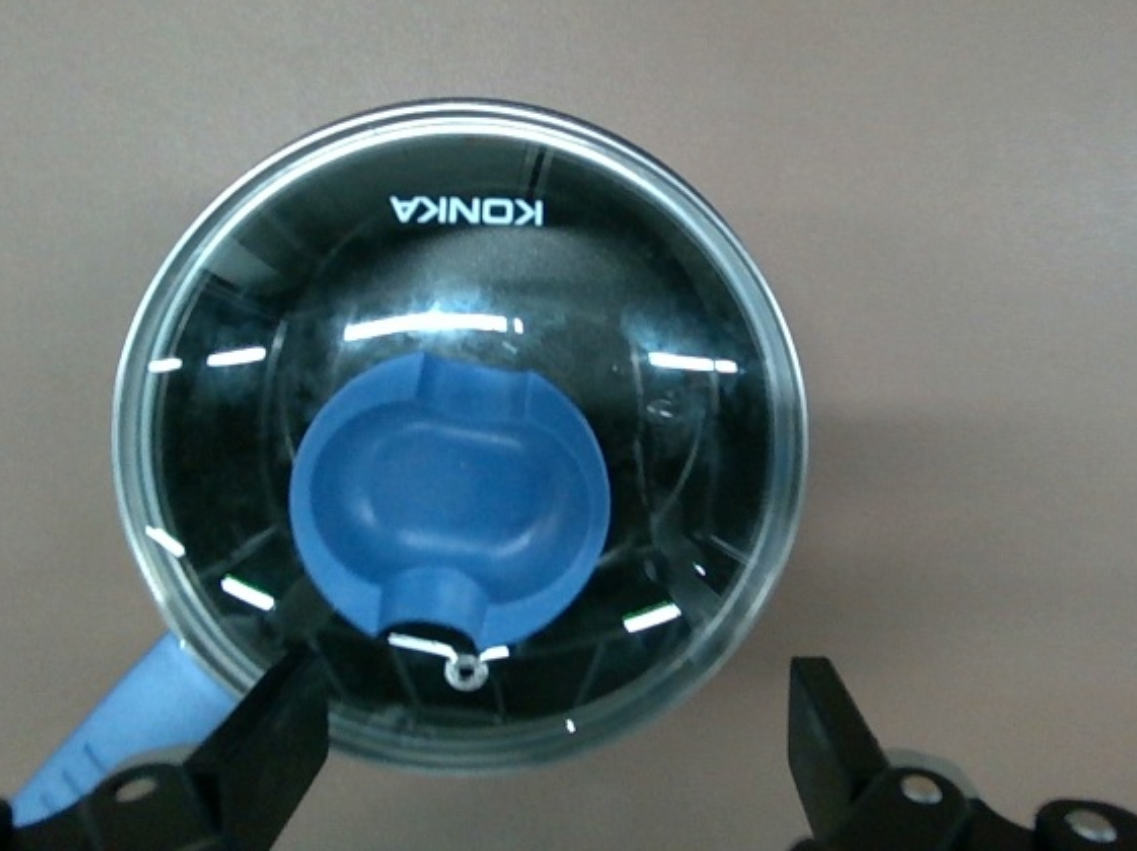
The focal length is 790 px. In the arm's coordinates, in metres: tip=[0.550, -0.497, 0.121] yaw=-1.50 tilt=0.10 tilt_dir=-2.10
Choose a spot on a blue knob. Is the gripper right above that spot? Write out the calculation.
Blue knob: at (448, 497)
Where the gripper would land: (553, 490)
Offset right in the picture ≈ -0.021 m
Offset up in the picture ≈ 0.038 m
Picture right, in the arm's axes = (cos(yaw), sin(yaw)) = (cos(-1.50), sin(-1.50)) = (0.071, -0.997)
Picture up, in the arm's axes = (-sin(yaw), cos(yaw)) = (0.997, 0.071)
Move = offset right * picture right + offset up * picture up = -0.021 * (0.071, -0.997) + 0.038 * (0.997, 0.071) = (0.036, 0.024) m
New position = tip + move = (0.550, -0.497) + (0.036, 0.024) = (0.586, -0.473) m
Length of the move = sqrt(0.036^2 + 0.024^2) = 0.043 m
Lined up (within 0.02 m)? 0.043 >= 0.02, so no
